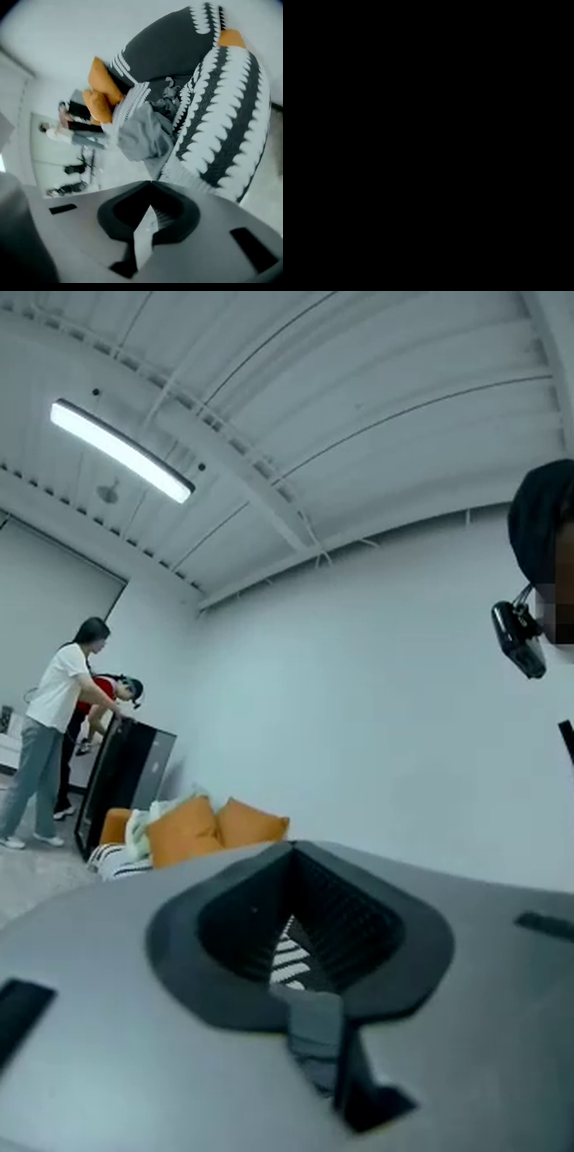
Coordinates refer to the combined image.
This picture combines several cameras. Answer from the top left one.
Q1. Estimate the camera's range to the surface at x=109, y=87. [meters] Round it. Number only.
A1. 0.67

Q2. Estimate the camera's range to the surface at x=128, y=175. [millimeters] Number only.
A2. 1146

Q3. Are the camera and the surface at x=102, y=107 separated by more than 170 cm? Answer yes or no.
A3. No.

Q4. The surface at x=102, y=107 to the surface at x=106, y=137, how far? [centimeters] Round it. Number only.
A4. 143

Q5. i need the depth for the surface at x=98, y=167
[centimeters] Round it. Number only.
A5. 221

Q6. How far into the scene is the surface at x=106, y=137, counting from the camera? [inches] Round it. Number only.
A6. 80

